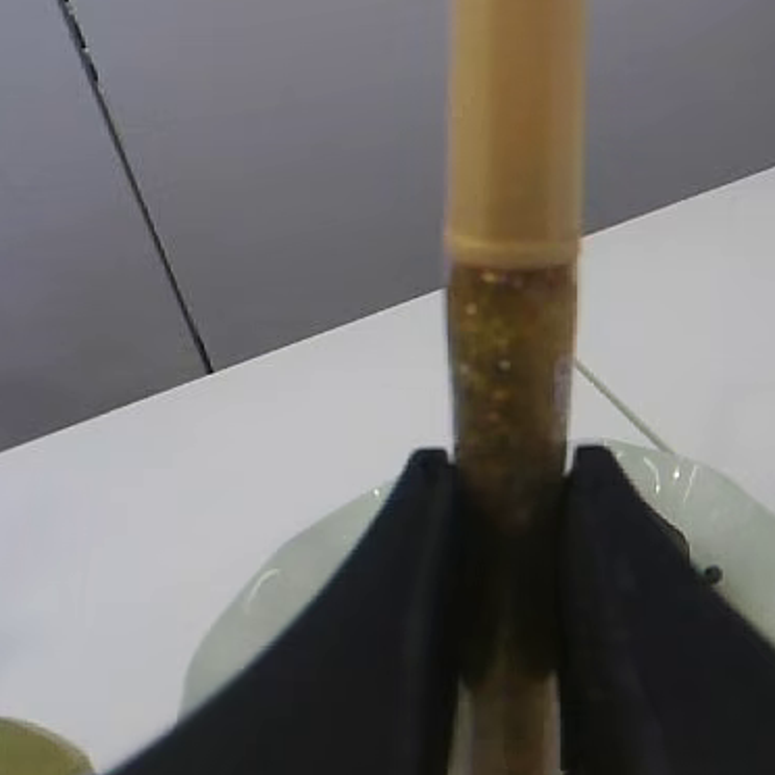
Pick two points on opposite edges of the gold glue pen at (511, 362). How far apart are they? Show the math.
Real size: about 1.3 cm
Endpoints: (450, 361), (572, 363)
Apparent size = sqrt((572 - 450)^2 + (363 - 361)^2) = 122 px
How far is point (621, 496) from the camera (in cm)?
10.3
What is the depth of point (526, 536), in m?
0.110
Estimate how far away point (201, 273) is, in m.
1.053
